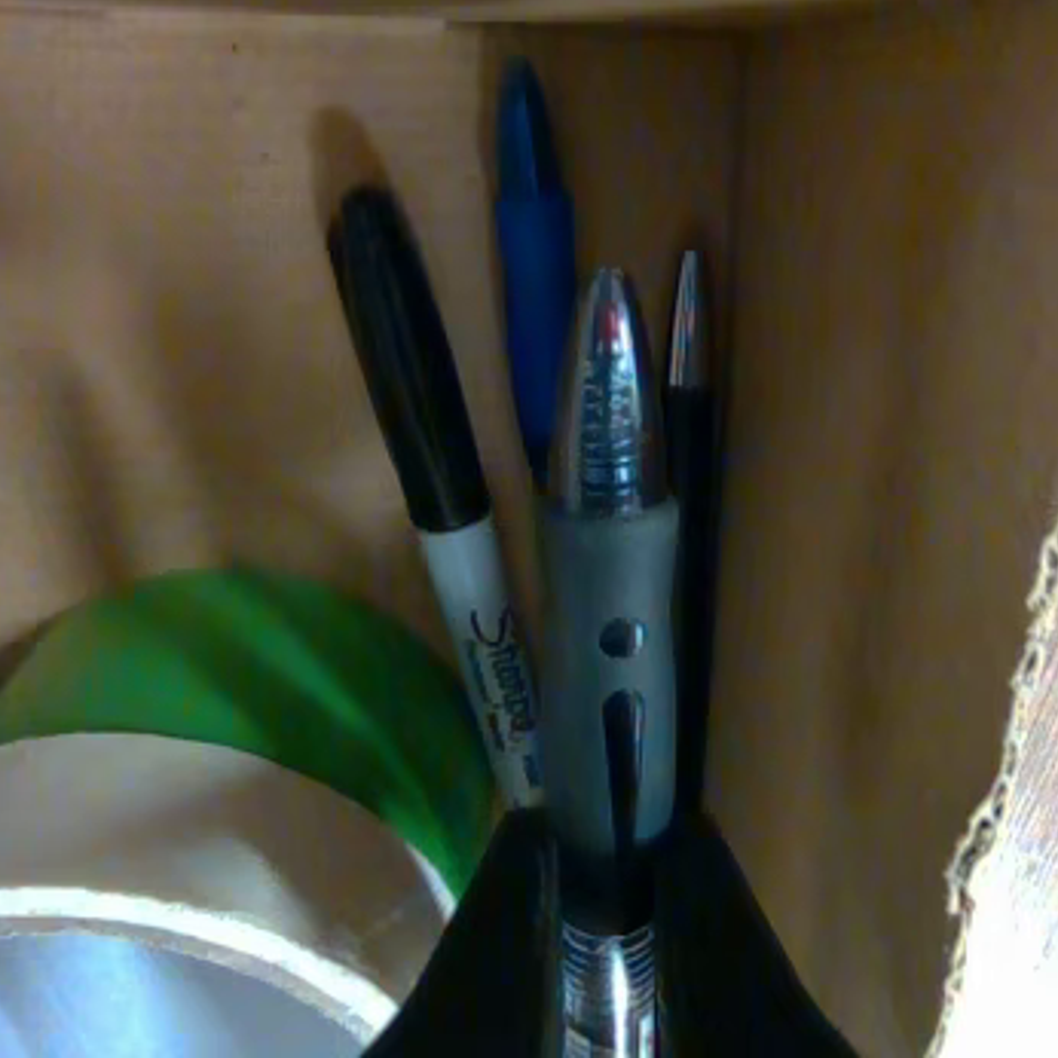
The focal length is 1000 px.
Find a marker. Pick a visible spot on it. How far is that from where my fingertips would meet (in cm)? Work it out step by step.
Where the fingertips would meet: pixel (616, 861), depth ≈ 9.5 cm
Marker: pixel (374, 261), depth ≈ 14.2 cm
Ahead = object depth - fingertip depth = 14.2 - 9.5 = 4.7 cm
Right of the fingertips ≈ -3.5 cm
Down from the fingertips ≈ -6.9 cm
Straight-line distance = √(ahead² + right² + down²) = √(4.7² + (-3.5)² + (-6.9)²) = 9.1 cm
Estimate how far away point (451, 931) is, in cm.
6.8
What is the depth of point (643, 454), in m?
0.079
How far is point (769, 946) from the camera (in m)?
0.066
